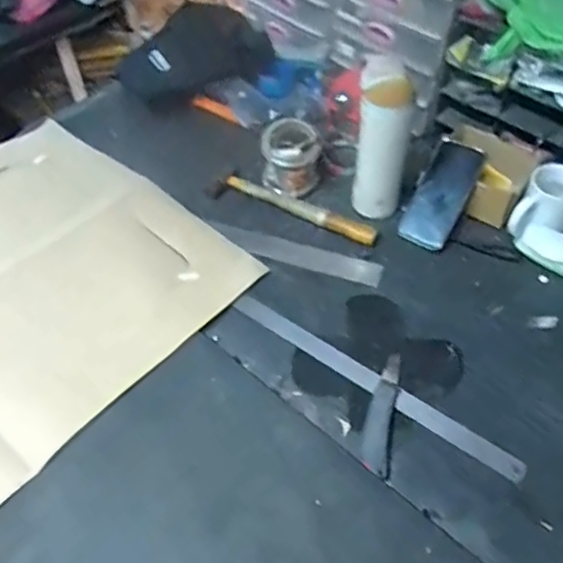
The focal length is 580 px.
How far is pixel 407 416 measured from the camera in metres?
0.743

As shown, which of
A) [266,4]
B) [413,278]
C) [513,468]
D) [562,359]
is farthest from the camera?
[266,4]

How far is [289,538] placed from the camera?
642mm

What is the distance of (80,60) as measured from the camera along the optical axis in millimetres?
2155

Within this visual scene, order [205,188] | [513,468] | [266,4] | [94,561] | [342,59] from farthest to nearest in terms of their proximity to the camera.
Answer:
[266,4] > [342,59] > [205,188] > [513,468] > [94,561]

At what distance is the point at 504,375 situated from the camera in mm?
797

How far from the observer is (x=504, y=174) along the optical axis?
3.187 feet

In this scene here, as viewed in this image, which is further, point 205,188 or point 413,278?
point 205,188

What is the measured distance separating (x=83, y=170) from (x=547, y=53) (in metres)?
0.760

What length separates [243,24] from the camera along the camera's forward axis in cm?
109.1

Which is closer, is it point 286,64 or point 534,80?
point 534,80

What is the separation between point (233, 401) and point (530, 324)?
1.462ft

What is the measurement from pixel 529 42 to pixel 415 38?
0.772 feet

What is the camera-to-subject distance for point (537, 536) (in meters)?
0.648

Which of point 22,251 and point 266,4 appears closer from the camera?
point 22,251

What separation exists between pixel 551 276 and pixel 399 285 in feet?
0.765

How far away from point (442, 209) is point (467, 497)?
432mm

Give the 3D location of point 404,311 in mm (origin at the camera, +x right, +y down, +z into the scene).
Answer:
(182, 45, 859)

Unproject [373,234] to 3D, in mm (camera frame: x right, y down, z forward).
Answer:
(146, -75, 920)

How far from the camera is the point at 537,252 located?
2.948 feet

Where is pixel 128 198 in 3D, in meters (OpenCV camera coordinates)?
(-0.254, -0.138, 0.962)

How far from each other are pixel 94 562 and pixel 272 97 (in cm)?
84.8

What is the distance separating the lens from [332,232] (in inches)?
37.25
